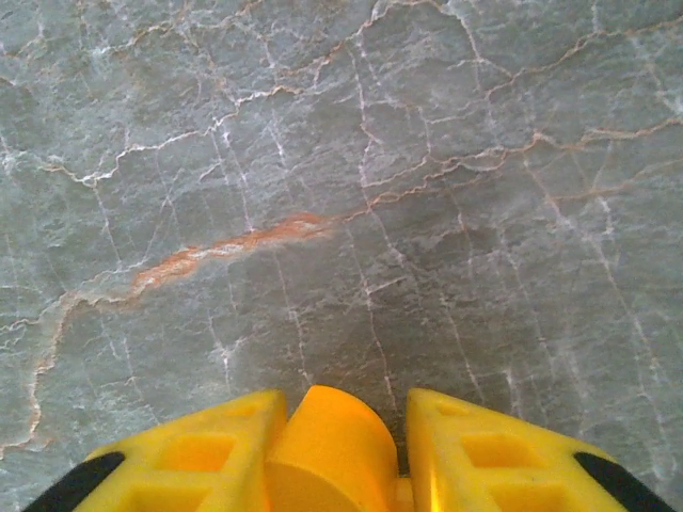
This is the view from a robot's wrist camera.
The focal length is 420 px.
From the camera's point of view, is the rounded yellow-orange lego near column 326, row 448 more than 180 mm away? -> no
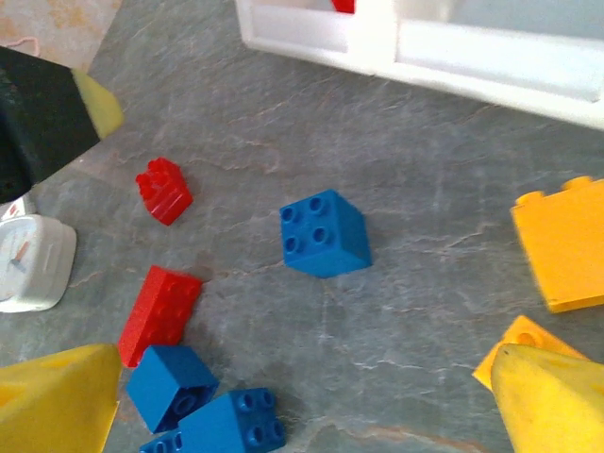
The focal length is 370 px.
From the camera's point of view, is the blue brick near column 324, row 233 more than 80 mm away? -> yes
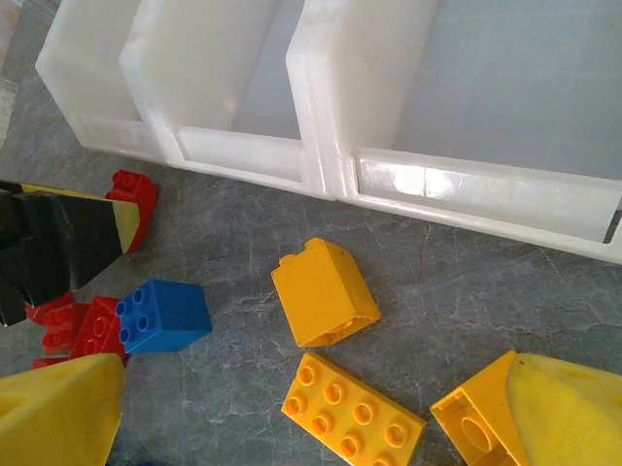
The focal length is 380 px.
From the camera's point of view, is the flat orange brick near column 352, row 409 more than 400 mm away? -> no
